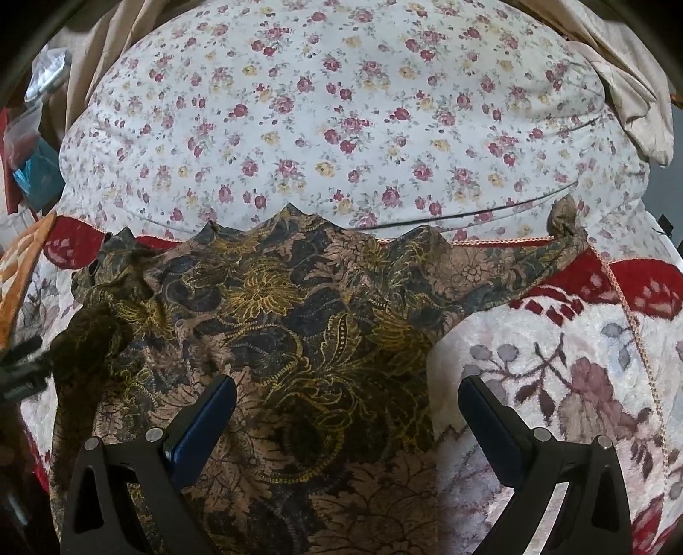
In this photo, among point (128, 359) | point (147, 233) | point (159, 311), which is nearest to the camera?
point (128, 359)

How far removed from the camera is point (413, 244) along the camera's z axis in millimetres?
287

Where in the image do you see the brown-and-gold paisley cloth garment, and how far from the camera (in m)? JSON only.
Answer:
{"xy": [299, 325], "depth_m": 0.251}

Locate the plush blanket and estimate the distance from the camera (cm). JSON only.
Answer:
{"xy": [555, 384], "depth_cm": 18.6}

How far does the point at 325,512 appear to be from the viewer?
0.135 metres

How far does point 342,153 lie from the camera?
1.116 ft

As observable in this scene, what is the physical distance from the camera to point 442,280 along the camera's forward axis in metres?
0.307

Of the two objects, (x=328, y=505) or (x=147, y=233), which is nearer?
(x=328, y=505)

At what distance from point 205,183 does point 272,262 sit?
0.209 metres

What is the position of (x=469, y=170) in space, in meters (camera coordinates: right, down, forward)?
(0.190, -0.199, 0.329)

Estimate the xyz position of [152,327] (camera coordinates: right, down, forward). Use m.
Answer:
(-0.205, 0.027, 0.229)

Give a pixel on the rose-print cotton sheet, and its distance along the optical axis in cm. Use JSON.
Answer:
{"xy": [342, 107], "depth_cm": 32.3}

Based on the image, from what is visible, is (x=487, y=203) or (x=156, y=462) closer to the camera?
(x=156, y=462)

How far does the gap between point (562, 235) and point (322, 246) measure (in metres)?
0.377

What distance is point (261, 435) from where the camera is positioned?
0.166 meters

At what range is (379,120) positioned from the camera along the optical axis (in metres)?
0.329

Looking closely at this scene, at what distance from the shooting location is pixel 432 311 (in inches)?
10.35

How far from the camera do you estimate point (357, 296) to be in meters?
0.271

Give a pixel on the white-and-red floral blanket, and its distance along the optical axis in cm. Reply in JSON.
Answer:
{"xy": [555, 363], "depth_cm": 20.4}

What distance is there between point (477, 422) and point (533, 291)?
0.940 feet

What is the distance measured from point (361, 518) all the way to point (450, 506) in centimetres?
6.6

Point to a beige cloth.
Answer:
(632, 86)
